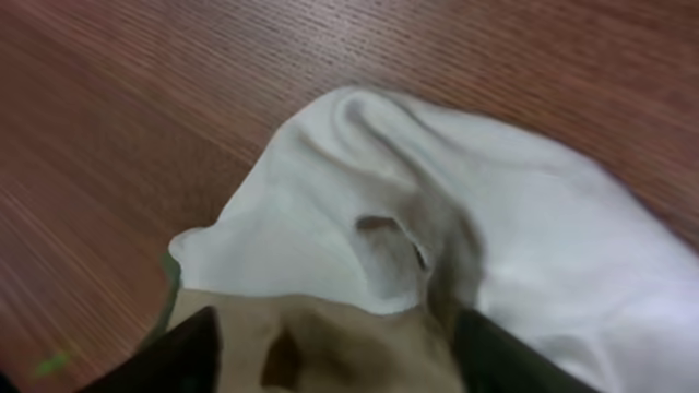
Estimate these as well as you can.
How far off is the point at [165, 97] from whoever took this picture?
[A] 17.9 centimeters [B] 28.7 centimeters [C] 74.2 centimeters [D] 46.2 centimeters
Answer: A
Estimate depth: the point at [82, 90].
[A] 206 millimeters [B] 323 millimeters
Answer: A
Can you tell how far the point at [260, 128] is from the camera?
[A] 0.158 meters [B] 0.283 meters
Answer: A
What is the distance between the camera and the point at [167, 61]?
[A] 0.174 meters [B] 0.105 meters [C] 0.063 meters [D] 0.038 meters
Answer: A
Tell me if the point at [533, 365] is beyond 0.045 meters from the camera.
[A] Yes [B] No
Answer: A
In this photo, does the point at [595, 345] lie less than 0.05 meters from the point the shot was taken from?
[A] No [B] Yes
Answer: A
